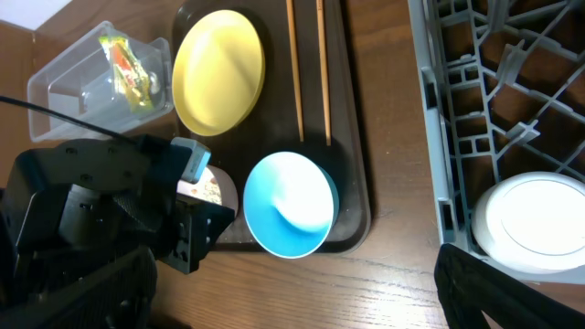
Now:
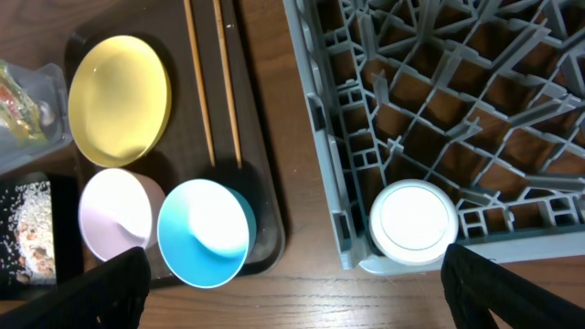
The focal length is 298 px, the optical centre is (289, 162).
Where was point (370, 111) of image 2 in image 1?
[487, 92]
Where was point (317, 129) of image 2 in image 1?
[429, 107]
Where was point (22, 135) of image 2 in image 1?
[134, 102]
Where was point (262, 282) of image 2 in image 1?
[341, 262]
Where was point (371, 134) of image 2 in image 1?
[485, 119]
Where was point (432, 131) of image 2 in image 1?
[571, 118]
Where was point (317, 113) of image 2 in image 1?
[428, 90]
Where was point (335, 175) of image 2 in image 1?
[445, 159]
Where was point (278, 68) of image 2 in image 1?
[379, 42]
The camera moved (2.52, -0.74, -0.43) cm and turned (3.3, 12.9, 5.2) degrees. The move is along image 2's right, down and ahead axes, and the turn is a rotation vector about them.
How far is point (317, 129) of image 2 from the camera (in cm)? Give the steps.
In image 1: (429, 107)
Lens distortion: small
Without the rotation = (429, 107) rotated by (-3.3, -12.9, -5.2) degrees = (349, 119)
Disparity in x = 349 - 317 = 32 px
Pixels from centre = 349 - 289 = 60 px
Depth = (focal length × move right - pixels from centre × move ahead) / disparity = (298 × 2.52 - 60 × (-0.43)) / 32 = (750.96 - (-25.8)) / 32 = 776.76 / 32 = 24.3 cm
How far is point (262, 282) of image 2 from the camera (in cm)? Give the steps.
In image 1: (341, 262)
Lens distortion: small
Without the rotation = (341, 262) rotated by (-3.3, -12.9, -5.2) degrees = (283, 277)
Disparity in x = 283 - 262 = 21 px
Pixels from centre = 283 - 289 = -6 px
Depth = (focal length × move right - pixels from centre × move ahead) / disparity = (298 × 2.52 - (-6) × (-0.43)) / 21 = (750.96 - 2.58) / 21 = 748.38 / 21 = 35.6 cm
